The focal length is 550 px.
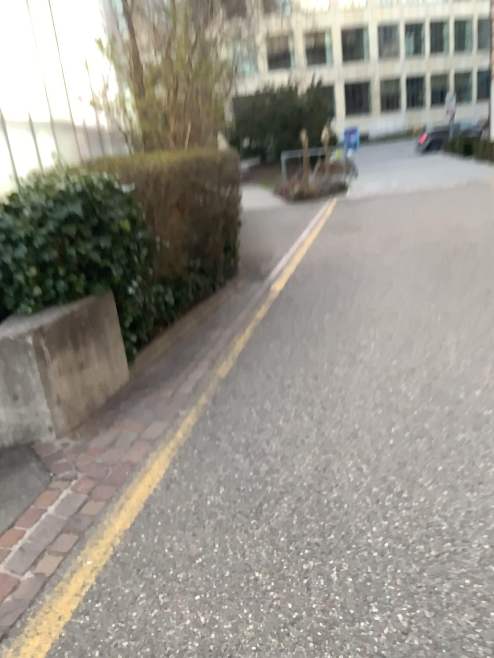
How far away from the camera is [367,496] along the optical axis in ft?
7.38

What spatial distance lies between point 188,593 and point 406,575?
2.41 feet

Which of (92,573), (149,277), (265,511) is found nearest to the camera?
(92,573)

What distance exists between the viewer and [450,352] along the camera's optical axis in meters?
3.49

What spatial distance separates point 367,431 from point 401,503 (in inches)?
22.8

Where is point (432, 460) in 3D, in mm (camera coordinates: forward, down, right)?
(2416, 605, 814)

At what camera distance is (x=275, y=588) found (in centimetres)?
185

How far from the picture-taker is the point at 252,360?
12.8ft

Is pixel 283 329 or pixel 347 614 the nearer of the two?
pixel 347 614

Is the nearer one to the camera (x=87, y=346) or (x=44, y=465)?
(x=44, y=465)

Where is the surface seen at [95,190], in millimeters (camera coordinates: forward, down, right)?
(3463, -825, -943)

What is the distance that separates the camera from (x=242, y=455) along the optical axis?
8.89ft

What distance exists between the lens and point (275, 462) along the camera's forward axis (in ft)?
8.52

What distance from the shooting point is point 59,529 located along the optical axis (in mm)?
2311

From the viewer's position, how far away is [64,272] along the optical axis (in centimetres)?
329

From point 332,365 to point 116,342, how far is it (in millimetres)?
1415

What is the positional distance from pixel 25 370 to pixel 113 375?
0.69m

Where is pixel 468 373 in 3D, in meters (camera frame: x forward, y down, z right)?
(3.17, 0.29, 1.28)

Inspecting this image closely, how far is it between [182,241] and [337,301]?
1.44 m

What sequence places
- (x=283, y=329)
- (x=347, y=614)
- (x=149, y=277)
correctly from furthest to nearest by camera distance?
(x=283, y=329), (x=149, y=277), (x=347, y=614)

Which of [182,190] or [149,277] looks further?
[182,190]

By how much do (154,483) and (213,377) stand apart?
3.93ft

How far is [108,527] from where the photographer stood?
7.53 feet
